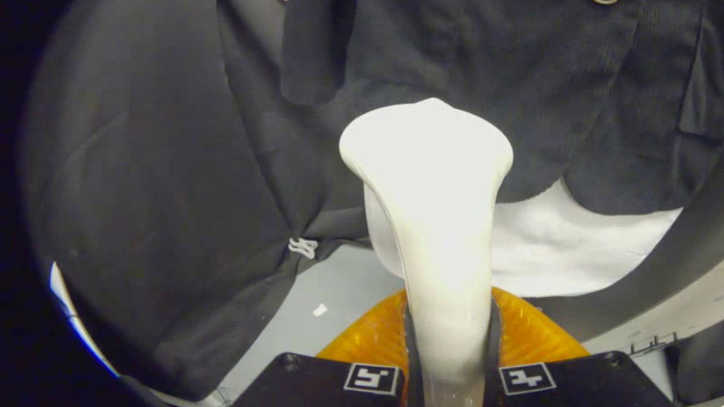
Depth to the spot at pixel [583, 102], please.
135 mm from the camera.

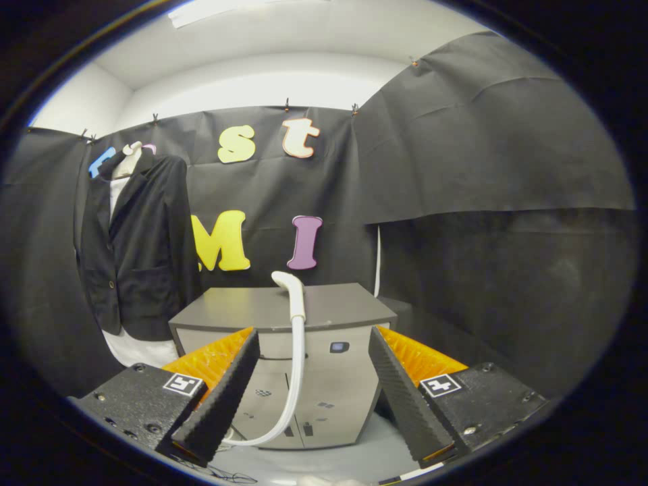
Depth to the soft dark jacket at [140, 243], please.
445 mm from the camera.

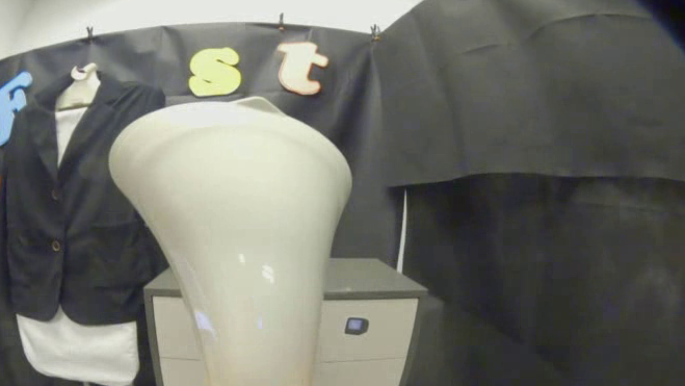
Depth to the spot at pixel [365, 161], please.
1319 mm from the camera.

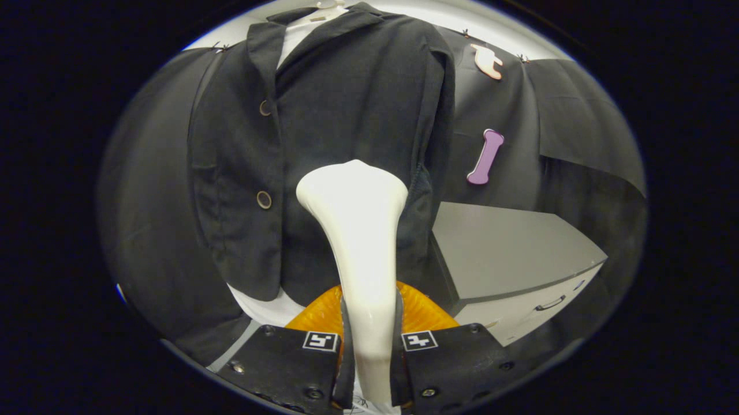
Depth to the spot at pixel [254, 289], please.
208 mm from the camera.

